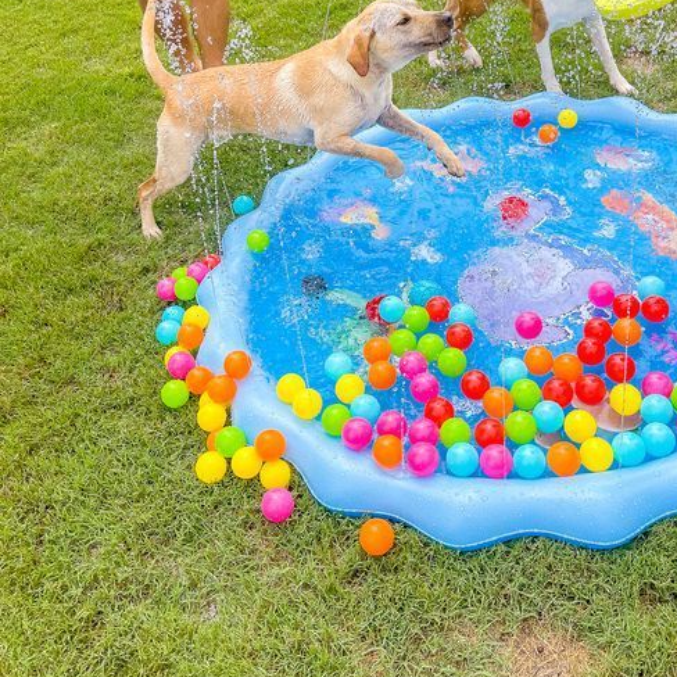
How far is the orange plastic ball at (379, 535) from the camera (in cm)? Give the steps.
Endpoints: (376, 518), (376, 557)
Real size ≈ 12.1 cm
Size in pixels = 557 - 518 = 39 px
Focal length ≈ 820 px
Distance from the camera = focal length · real size / size in pixels = 820 · 12.1 / 39 = 254.4 cm
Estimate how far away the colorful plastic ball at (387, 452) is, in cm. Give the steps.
Endpoints: (387, 434), (388, 470)
Real size ≈ 11.6 cm
Size in pixels = √((388 - 387)² + (470 - 434)²) = 36 px
Distance from the camera = focal length · real size / size in pixels = 820 · 11.6 / 36 = 264.2 cm
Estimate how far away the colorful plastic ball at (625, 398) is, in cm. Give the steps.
Endpoints: (625, 383), (625, 417)
Real size ≈ 11.9 cm
Size in pixels = 417 - 383 = 34 px
Distance from the camera = focal length · real size / size in pixels = 820 · 11.9 / 34 = 287.0 cm
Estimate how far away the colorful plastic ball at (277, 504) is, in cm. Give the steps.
Endpoints: (278, 488), (278, 524)
Real size ≈ 11.9 cm
Size in pixels = 524 - 488 = 36 px
Distance from the camera = focal length · real size / size in pixels = 820 · 11.9 / 36 = 271.1 cm
